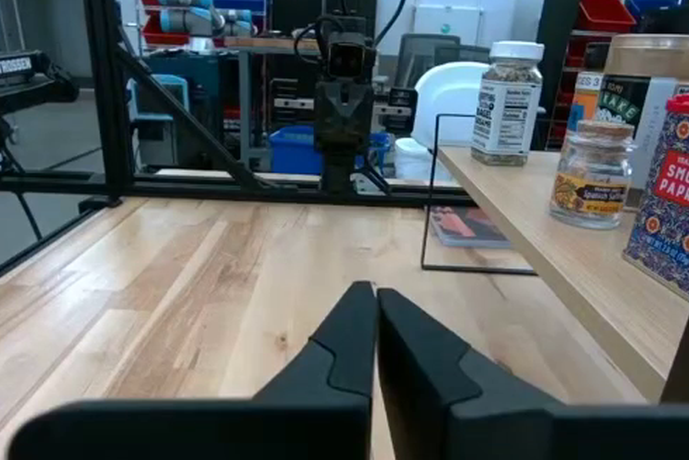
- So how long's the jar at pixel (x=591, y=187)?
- 0.2 feet
